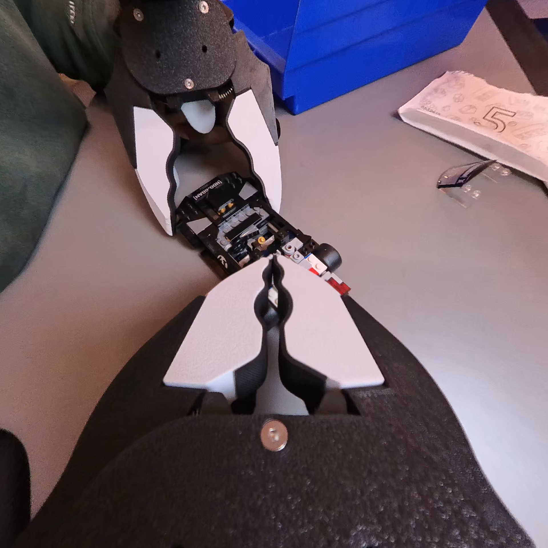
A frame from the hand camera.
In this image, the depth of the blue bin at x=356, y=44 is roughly 24 cm.
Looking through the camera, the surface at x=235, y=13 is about 32 cm away.
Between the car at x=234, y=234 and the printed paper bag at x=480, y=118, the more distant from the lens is the printed paper bag.
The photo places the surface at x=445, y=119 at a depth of 23 cm.
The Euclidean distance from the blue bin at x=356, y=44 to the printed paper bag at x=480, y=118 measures 16 cm.
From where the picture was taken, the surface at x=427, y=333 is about 17 cm away.
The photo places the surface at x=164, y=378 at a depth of 6 cm.
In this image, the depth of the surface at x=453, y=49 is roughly 31 cm.
